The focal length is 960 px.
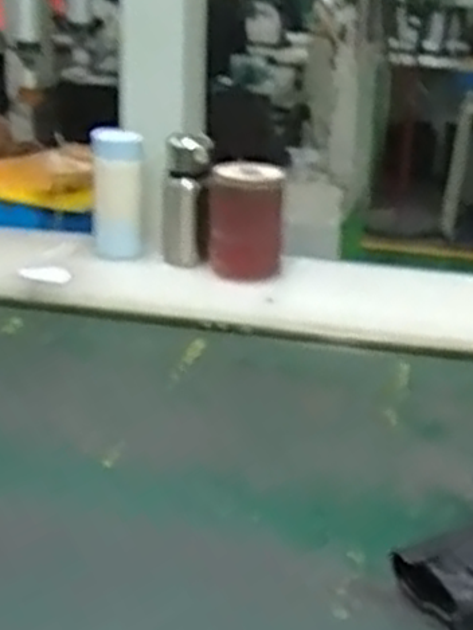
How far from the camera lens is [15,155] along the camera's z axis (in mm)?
1971

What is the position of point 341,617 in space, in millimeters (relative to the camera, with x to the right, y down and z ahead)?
(85, 244, 769)

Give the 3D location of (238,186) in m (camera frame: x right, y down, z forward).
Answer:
(0.003, -0.186, 1.390)

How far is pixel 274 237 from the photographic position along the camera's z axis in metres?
1.414

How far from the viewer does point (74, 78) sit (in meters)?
2.352

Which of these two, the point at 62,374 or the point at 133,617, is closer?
the point at 133,617

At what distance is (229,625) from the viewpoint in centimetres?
77.7

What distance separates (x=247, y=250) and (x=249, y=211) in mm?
62

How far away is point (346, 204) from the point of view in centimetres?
225.6

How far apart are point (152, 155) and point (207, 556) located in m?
0.744

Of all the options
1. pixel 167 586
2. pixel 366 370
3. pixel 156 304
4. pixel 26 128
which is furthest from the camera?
pixel 26 128

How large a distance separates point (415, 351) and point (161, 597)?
544 mm

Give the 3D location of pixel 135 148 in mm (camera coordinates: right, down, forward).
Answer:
(-149, -246, 1435)

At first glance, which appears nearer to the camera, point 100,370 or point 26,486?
point 26,486

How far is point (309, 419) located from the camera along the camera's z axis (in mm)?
1125

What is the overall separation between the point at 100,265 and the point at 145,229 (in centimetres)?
9.2

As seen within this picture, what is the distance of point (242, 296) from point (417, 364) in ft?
0.929

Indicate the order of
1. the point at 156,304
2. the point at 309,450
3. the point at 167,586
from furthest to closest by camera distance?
1. the point at 156,304
2. the point at 309,450
3. the point at 167,586

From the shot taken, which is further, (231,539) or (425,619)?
(231,539)

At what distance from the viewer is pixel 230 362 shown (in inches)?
48.88

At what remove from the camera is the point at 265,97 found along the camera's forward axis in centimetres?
212.9

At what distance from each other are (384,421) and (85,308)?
50.1cm

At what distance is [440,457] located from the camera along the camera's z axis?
1.010 metres
